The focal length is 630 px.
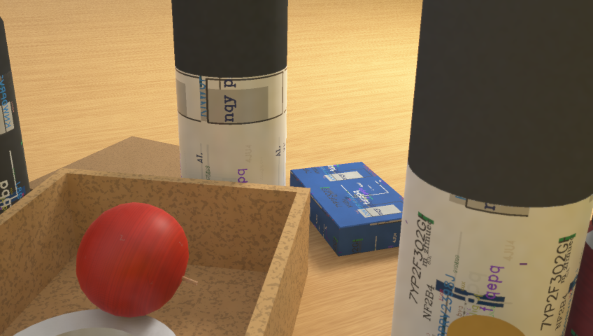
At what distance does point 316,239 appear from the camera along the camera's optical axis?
1.816 feet

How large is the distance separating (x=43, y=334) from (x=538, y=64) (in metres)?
0.32

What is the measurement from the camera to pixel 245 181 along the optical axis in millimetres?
488

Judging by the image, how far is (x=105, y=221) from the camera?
1.231ft

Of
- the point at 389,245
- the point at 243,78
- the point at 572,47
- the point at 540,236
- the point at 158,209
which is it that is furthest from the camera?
the point at 389,245

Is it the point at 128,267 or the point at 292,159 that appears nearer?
the point at 128,267

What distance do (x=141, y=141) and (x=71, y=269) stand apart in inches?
8.34

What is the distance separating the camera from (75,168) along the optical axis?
604mm

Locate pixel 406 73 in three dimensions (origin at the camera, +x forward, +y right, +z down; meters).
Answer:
(1.125, 0.198, -0.170)

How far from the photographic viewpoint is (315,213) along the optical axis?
1.862 feet

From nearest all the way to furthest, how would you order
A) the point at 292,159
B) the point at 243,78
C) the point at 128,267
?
the point at 128,267, the point at 243,78, the point at 292,159

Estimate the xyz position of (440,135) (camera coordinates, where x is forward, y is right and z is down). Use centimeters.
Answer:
(27.2, 6.3, -1.4)

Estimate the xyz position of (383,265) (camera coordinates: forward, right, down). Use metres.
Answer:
(0.514, 0.072, 0.080)

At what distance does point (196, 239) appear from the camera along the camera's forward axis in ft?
1.62

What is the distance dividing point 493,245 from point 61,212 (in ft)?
1.12

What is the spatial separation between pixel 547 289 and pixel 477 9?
13.0cm

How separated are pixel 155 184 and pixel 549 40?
324 millimetres

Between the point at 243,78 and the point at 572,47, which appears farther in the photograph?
the point at 243,78

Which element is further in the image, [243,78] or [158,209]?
[243,78]

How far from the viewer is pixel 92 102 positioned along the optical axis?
920mm

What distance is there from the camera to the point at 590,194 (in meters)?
0.28

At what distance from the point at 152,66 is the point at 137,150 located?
0.52 meters

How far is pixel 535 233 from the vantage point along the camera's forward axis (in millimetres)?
269
